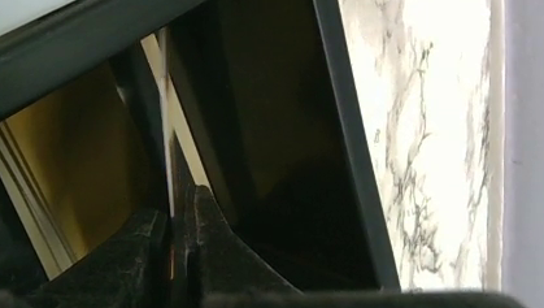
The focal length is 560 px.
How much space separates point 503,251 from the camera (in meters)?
0.466

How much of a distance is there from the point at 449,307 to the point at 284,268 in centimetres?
15.1

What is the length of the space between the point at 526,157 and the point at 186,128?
339 mm

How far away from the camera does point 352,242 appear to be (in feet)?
0.529

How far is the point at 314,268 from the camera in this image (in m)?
0.178

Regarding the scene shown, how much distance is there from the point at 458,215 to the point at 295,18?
0.296 m

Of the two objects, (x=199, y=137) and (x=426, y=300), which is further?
(x=199, y=137)

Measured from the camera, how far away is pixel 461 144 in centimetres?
38.1

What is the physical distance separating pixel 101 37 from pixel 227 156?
94 mm

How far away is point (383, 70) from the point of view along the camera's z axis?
300 mm

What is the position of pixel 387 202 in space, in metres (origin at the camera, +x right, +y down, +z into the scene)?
(0.062, 0.026, 0.323)

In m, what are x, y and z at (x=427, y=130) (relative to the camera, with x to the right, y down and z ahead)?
(0.090, -0.014, 0.345)

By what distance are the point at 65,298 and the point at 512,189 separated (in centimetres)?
43.3

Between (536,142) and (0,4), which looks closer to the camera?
(0,4)

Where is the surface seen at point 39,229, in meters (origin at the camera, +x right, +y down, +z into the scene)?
(-0.069, 0.022, 0.160)

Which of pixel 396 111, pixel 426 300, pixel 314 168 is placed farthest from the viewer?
pixel 396 111

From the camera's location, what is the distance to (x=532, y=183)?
44.7 centimetres

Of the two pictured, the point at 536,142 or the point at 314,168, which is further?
the point at 536,142

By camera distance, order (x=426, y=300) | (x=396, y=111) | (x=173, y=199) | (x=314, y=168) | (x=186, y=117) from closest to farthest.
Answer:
(x=426, y=300) < (x=173, y=199) < (x=314, y=168) < (x=186, y=117) < (x=396, y=111)

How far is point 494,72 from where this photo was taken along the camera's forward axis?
0.404 meters

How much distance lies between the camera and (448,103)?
360 mm

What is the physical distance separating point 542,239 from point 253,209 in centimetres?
34.3

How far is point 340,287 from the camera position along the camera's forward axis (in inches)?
6.75
